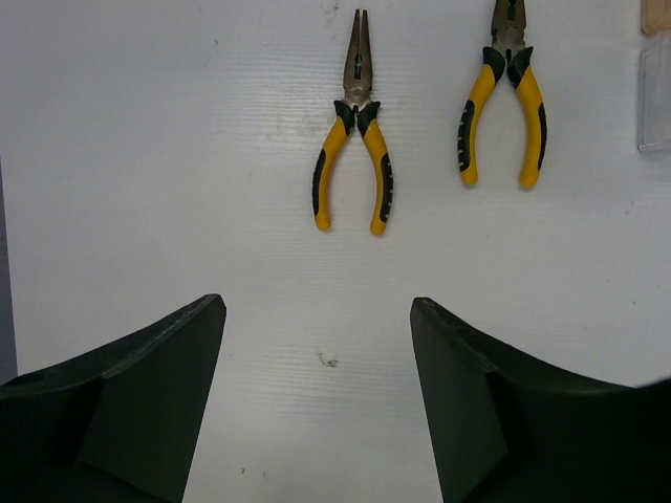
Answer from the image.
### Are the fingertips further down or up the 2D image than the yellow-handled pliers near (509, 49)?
Down

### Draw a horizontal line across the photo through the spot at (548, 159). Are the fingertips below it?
Yes

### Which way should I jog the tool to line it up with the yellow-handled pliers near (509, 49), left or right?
Right

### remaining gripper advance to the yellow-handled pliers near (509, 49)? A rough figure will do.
Around 21cm

